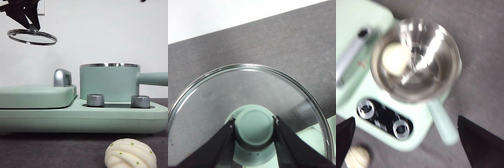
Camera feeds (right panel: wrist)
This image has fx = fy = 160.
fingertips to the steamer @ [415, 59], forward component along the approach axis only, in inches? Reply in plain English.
Along the tool axis, the steamer @ [415, 59] sits beyond the tool tip by 8.0 inches.

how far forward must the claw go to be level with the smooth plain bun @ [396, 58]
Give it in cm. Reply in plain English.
Moving straight along its axis, the tool tip reaches the level of the smooth plain bun @ [396, 58] after 18.4 centimetres.

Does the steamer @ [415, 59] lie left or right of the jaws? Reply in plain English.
Horizontally, the steamer @ [415, 59] is offset from the gripper to the right.

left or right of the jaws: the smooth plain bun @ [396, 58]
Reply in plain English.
To bring the tool in line with the smooth plain bun @ [396, 58], nudge it left.

